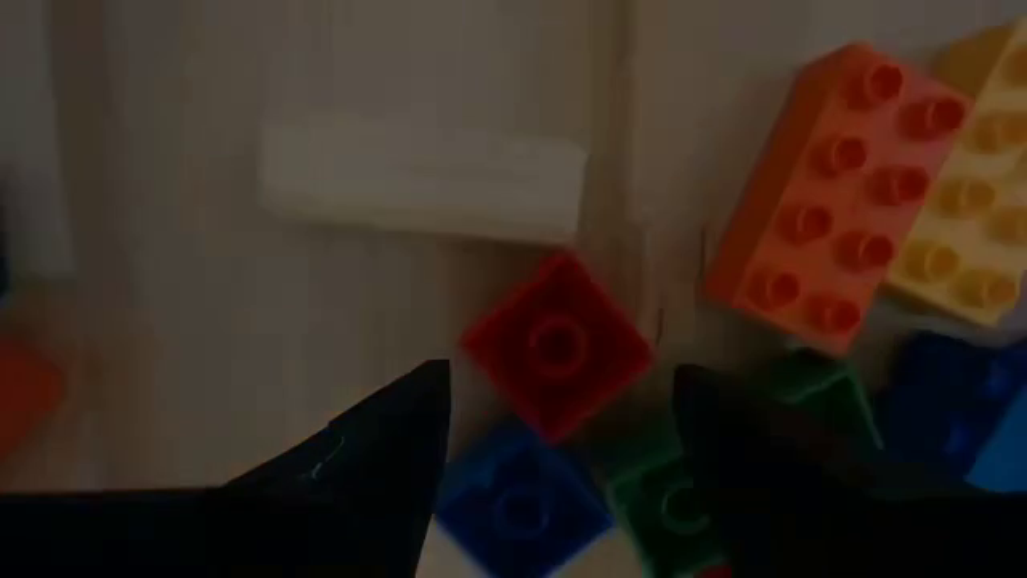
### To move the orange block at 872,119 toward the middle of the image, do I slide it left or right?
left

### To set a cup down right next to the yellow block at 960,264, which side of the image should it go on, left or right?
right

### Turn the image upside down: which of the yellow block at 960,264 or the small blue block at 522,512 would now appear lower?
the yellow block

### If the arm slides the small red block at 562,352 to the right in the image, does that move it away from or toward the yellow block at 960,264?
toward

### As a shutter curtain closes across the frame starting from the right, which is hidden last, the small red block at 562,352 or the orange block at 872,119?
the small red block

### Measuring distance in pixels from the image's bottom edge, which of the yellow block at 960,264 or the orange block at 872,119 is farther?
the orange block

